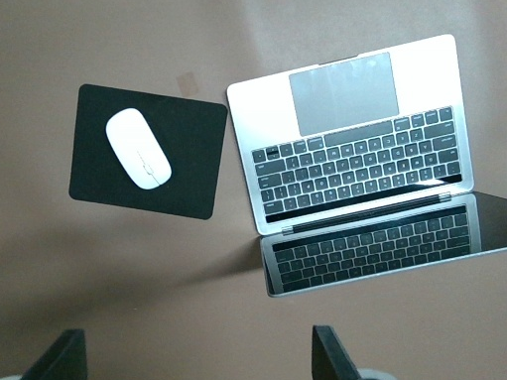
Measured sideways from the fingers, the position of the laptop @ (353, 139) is 7 inches to the right.
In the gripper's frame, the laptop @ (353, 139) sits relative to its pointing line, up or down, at 4 inches up.
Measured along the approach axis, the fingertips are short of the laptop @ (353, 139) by 14 inches.
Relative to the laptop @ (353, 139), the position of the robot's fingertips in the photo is lower.
